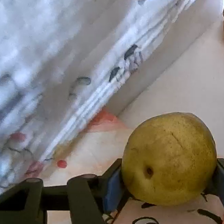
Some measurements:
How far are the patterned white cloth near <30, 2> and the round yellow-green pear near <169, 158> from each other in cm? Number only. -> 9.0
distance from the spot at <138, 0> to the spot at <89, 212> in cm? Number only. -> 14.8
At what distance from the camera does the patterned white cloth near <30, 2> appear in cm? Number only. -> 8.9
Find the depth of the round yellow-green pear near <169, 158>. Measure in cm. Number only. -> 11.5
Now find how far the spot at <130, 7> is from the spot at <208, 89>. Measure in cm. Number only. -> 14.3
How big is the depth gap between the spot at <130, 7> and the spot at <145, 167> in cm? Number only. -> 4.8
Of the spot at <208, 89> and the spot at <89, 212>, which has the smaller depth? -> spot at <89, 212>
